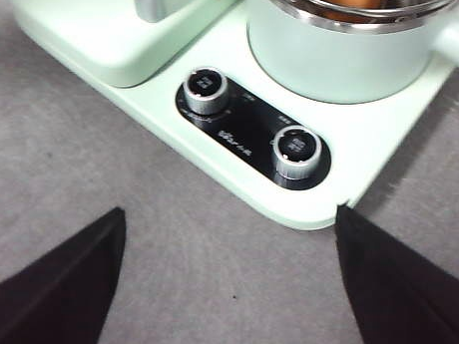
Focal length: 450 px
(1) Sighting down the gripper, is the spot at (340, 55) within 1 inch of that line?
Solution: no
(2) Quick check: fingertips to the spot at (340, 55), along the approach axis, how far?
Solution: 7.5 inches
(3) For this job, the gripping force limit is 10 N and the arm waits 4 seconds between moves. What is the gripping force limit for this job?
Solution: 10 N
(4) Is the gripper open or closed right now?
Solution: It's open.
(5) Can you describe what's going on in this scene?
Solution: A pale mint green kitchen appliance sits on a grey surface, with a round pot at the upper right and a black panel holding two silver-rimmed knobs. Two dark, blurry gripper fingers reach in from the bottom corners, with nothing held between them.
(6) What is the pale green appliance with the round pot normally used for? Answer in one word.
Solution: Cooking
